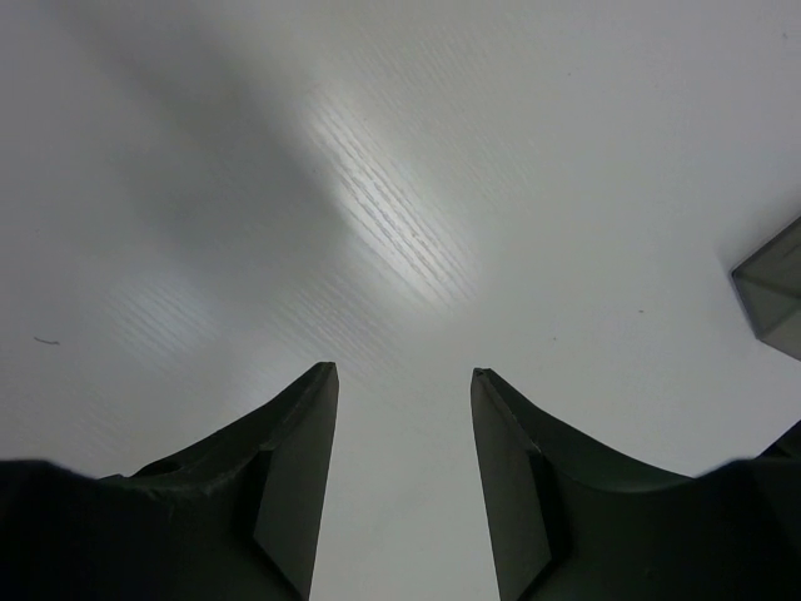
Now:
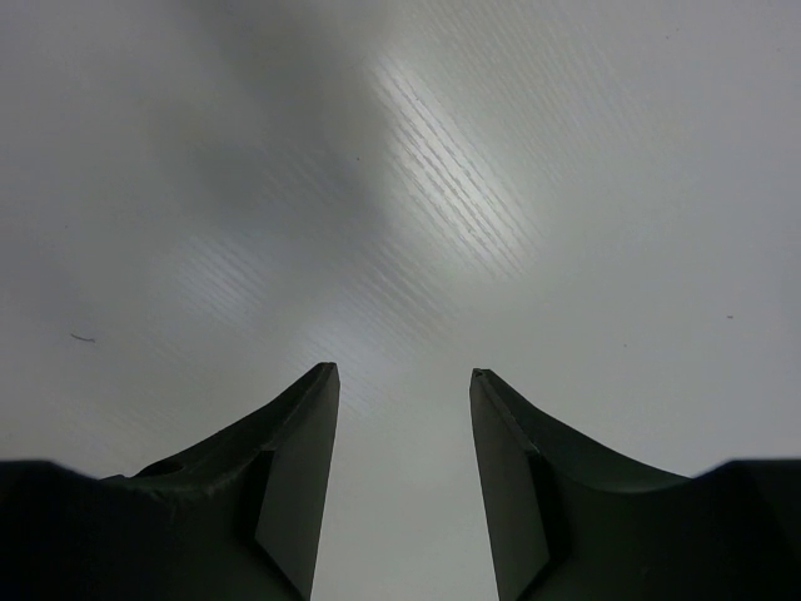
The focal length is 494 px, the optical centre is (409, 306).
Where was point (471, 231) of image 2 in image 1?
[414, 252]
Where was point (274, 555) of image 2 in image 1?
on the gripper
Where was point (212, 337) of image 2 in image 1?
[175, 344]
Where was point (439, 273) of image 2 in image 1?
[386, 289]
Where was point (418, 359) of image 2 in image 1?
[366, 369]
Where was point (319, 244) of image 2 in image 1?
[280, 260]
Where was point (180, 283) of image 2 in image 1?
[149, 292]
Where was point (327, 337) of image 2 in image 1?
[283, 346]
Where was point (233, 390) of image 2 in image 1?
[191, 396]
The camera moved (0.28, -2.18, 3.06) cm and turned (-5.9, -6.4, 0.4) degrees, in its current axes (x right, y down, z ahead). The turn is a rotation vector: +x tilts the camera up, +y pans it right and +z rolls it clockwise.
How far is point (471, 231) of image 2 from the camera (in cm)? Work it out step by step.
In image 1: (414, 252)
Lens distortion: small
Without the rotation = (414, 252) rotated by (5.9, 6.4, -0.4) degrees = (470, 199)
Parallax in y = 199 - 231 = -32 px
Pixels from centre = 199 - 306 = -107 px
Depth = (focal length · move down - pixels from centre · move ahead) / parallax = (494 · (-2.18) - (-107) · 3.06) / (-32) = (-1076.92 - (-327.42)) / (-32) = -749.5 / (-32) = 23.4 cm
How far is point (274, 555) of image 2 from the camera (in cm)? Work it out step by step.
In image 1: it moves with the camera, so can't triangulate
Depth ≈ 8.0 cm
